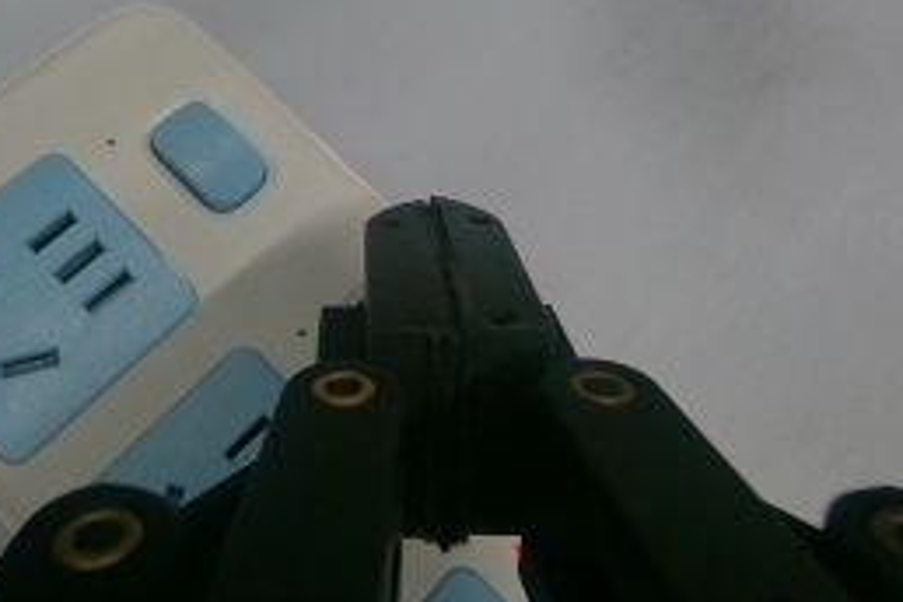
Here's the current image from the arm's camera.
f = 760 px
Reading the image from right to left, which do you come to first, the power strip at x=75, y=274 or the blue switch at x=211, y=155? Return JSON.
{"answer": "the blue switch"}
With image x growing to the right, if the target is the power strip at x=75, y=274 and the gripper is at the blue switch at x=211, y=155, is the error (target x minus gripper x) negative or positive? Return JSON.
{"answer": "negative"}
